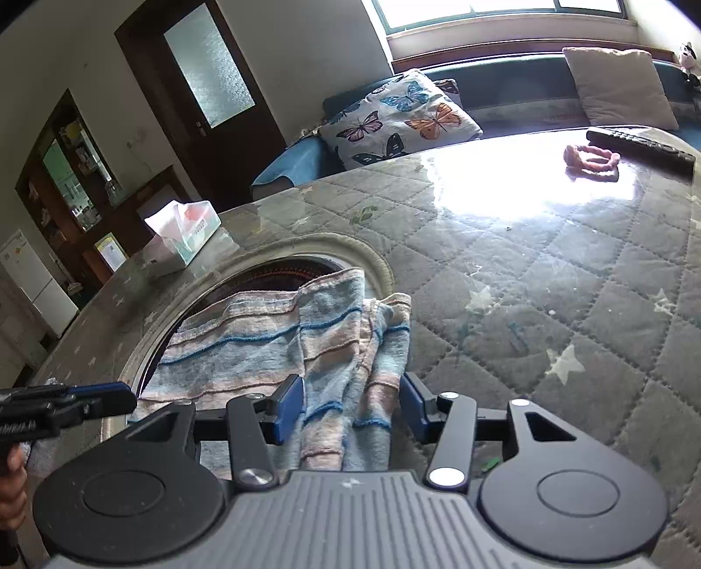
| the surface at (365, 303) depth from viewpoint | 198 millimetres |
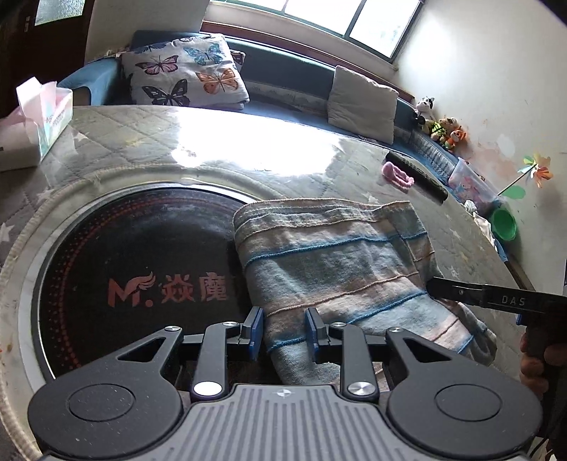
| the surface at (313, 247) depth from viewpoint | 198 millimetres |
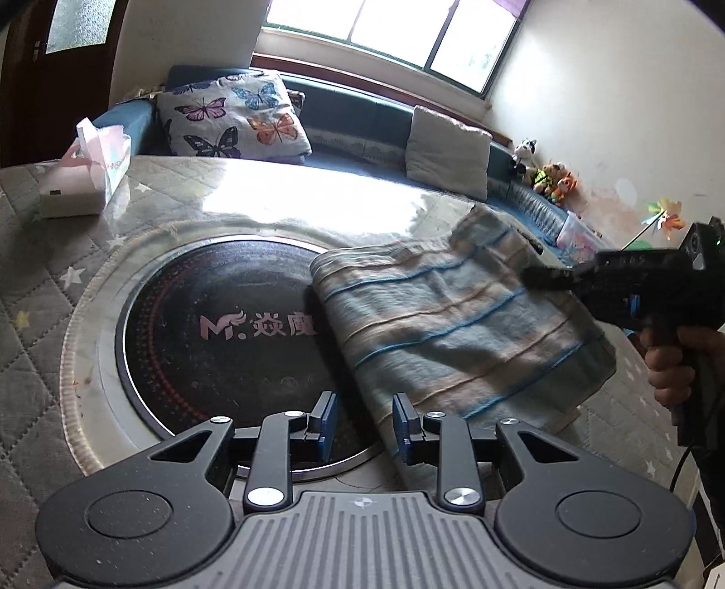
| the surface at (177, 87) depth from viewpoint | 1084 millimetres |
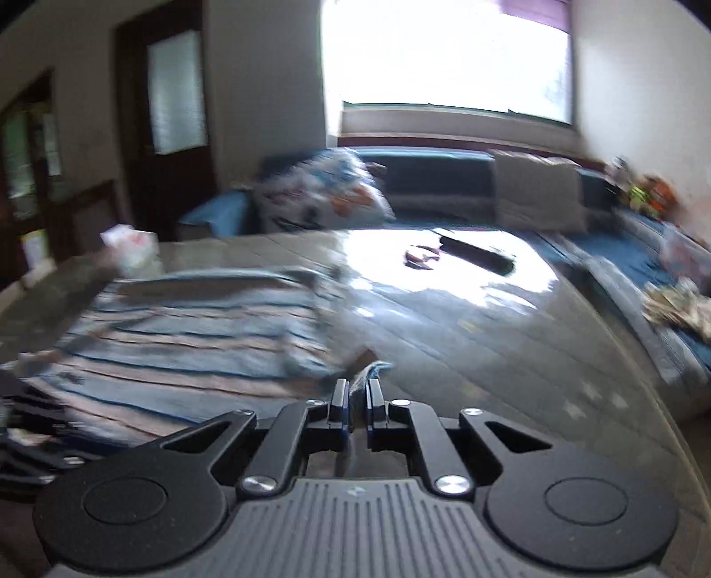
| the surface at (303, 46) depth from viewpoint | 1548 millimetres |
